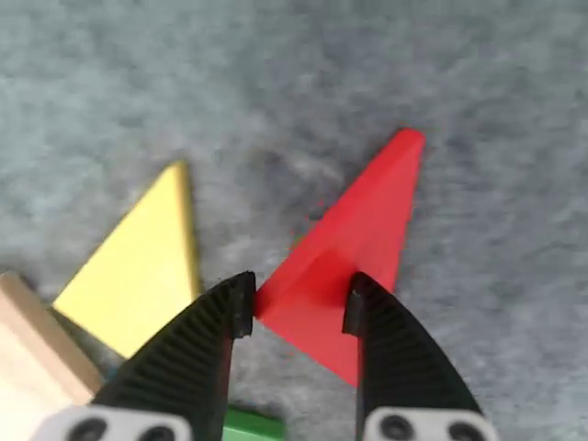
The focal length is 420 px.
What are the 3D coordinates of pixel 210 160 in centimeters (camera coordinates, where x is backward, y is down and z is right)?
(-12.2, -1.6, -2.3)

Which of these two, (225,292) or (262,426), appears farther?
(262,426)

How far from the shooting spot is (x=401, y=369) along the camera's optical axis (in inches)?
3.44

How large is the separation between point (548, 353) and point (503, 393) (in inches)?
0.87

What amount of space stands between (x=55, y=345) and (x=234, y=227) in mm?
84

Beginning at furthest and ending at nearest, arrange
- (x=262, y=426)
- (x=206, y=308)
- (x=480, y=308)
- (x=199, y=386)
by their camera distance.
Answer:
1. (x=262, y=426)
2. (x=480, y=308)
3. (x=206, y=308)
4. (x=199, y=386)

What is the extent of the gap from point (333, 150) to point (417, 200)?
0.03m

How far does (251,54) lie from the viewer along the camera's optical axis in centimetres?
10.9

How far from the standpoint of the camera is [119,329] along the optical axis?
5.86 inches

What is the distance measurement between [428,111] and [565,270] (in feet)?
0.22

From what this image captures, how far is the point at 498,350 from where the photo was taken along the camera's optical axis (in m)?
0.14

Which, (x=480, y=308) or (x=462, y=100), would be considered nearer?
(x=462, y=100)

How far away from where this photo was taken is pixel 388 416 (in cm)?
7.4

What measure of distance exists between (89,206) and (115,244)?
0.048 feet

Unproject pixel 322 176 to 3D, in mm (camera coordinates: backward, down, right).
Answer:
(-122, -11, 10)

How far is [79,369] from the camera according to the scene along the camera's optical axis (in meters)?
0.16

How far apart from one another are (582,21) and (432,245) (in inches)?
2.71

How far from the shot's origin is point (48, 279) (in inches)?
5.68

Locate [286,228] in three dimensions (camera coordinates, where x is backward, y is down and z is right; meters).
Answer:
(-0.129, 0.004, -0.001)

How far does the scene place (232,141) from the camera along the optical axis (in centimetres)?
11.9

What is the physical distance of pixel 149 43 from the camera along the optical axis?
11.0 cm

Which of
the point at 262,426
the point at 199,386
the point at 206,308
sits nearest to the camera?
the point at 199,386

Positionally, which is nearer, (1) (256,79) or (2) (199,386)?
(2) (199,386)
